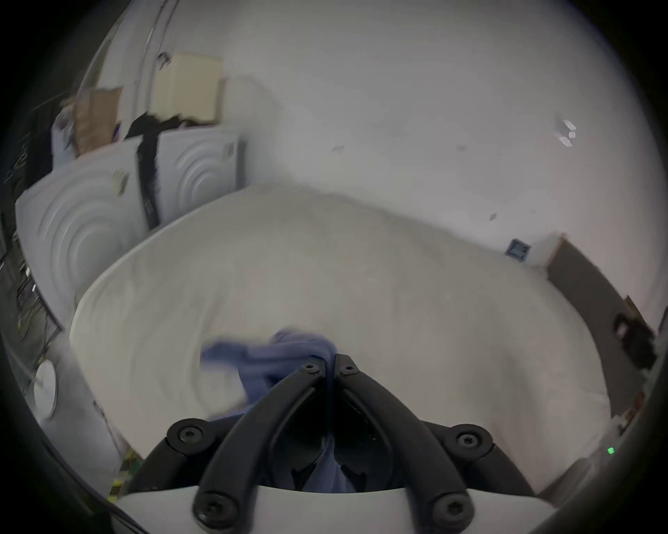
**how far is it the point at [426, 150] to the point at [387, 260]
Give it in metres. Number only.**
0.727

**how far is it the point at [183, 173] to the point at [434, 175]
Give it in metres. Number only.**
1.249

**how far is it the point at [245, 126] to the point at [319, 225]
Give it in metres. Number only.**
0.984

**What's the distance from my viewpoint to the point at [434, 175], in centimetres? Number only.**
90.0

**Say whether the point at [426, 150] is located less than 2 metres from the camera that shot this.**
yes

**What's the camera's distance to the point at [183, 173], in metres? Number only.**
0.667

